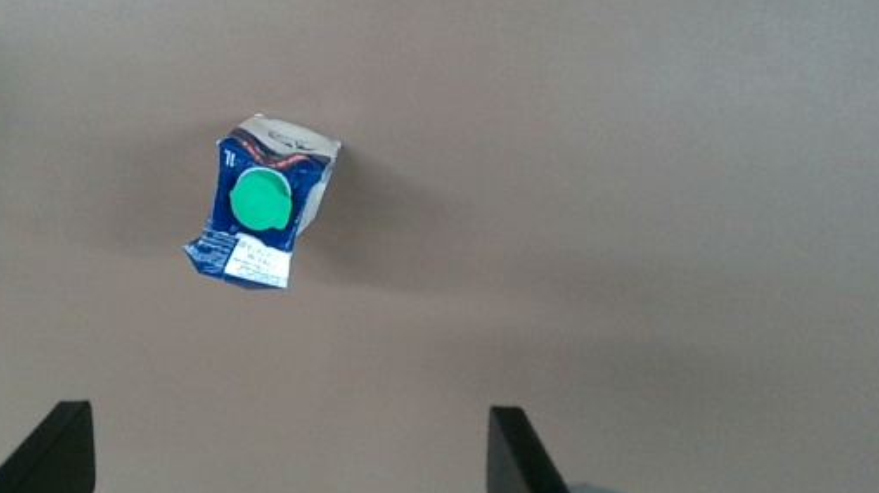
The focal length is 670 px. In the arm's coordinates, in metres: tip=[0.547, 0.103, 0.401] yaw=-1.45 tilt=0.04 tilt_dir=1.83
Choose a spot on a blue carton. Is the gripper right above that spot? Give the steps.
Blue carton: pixel (274, 163)
Spot straight below the gripper: (341, 192)
Error right in the picture ≈ -0.033 m
Error up in the picture ≈ 0.042 m
Picture right, in the arm's axes = (cos(yaw), sin(yaw)) = (cos(-1.45), sin(-1.45)) = (0.121, -0.993)
Picture up, in the arm's axes = (-sin(yaw), cos(yaw)) = (0.993, 0.121)
Move = error right * picture right + error up * picture up = -0.033 * (0.121, -0.993) + 0.042 * (0.993, 0.121) = (0.038, 0.038) m
Target = tip + move = (0.547, 0.103) + (0.038, 0.038) = (0.585, 0.141) m
Distance to move = sqrt(0.038^2 + 0.038^2) = 0.054 m
Lined up (within 0.02 m)? 0.054 >= 0.02, so no
